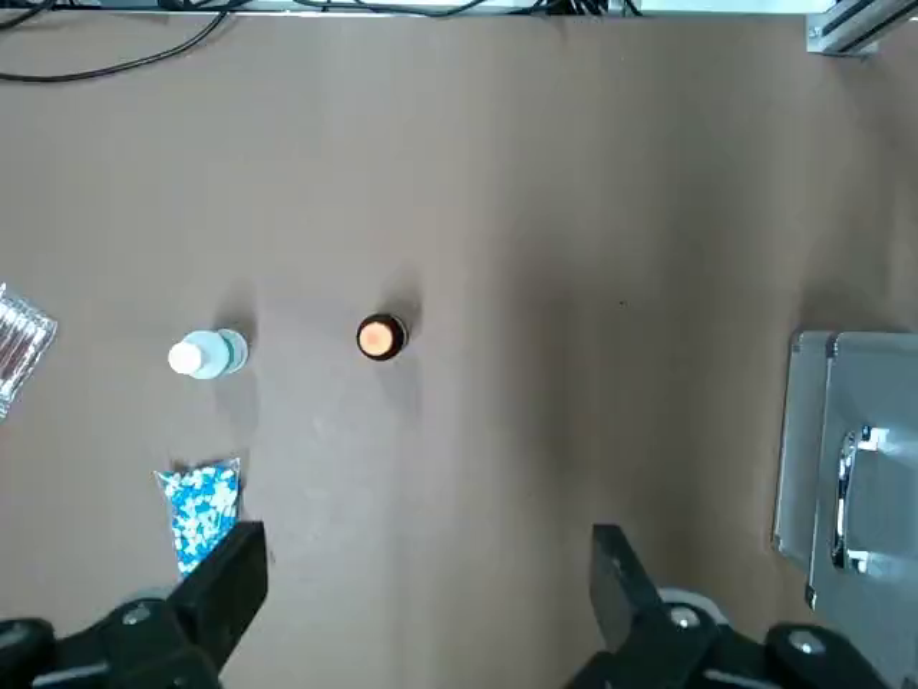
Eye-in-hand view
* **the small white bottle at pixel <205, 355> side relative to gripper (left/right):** left
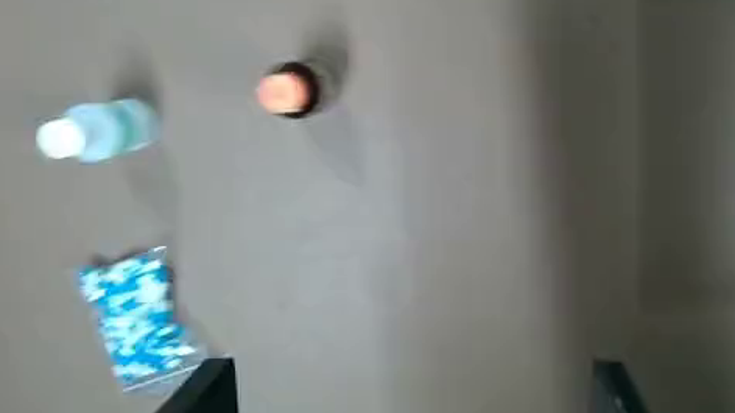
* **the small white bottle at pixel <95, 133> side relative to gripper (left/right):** left
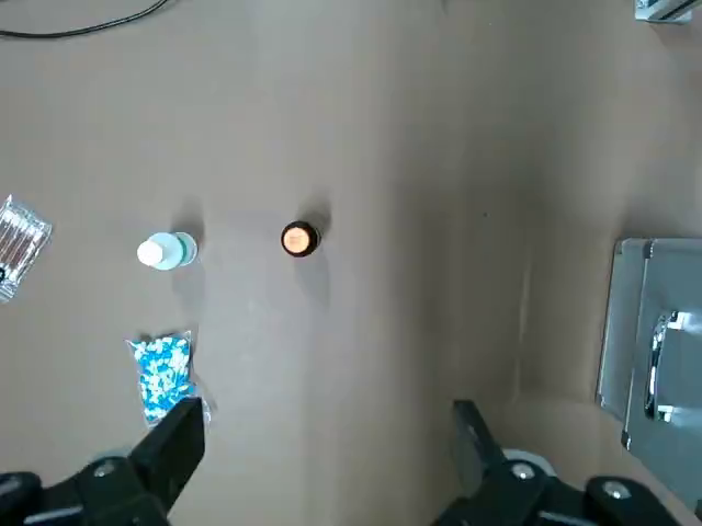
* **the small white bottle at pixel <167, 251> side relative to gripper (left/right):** left
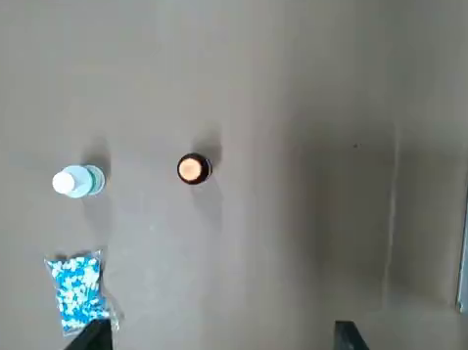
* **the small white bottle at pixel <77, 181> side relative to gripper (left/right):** left
